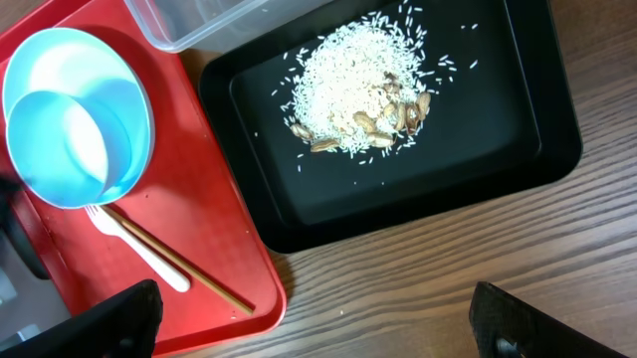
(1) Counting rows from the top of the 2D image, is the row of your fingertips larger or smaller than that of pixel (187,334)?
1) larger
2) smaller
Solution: 2
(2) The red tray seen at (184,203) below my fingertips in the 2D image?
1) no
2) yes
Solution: 1
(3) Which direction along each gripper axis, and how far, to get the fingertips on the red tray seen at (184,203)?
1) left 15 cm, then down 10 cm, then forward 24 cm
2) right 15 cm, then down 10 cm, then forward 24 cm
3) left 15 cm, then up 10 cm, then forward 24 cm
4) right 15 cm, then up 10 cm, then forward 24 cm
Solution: 1
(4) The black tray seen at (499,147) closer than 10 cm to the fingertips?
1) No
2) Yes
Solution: 1
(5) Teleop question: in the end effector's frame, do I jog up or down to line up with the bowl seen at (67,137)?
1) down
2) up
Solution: 1
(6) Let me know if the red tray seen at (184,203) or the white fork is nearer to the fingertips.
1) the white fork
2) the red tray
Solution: 2
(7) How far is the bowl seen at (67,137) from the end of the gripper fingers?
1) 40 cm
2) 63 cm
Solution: 1
